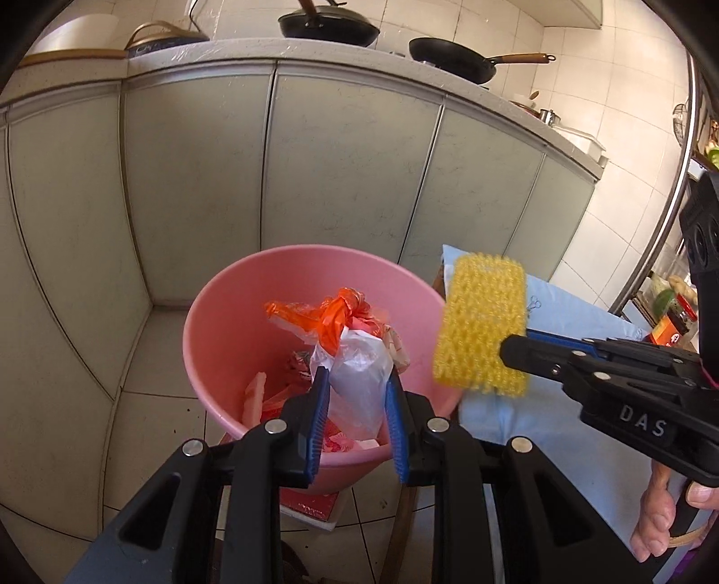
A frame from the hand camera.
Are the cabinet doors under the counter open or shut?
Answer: Shut
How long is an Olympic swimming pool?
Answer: An Olympic swimming pool is 50 metres long.
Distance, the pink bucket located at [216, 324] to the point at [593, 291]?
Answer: Around 1218 millimetres.
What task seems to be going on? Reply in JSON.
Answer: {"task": "putting a plastic bag into a pink bin or taking it out"}
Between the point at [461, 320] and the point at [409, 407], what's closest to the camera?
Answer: The point at [409, 407].
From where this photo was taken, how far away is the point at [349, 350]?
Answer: 108 millimetres from the camera.
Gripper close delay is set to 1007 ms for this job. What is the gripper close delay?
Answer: The gripper close delay is 1007 ms.
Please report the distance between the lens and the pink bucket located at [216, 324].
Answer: Somewhere near 215 millimetres.
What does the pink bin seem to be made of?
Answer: Plastic
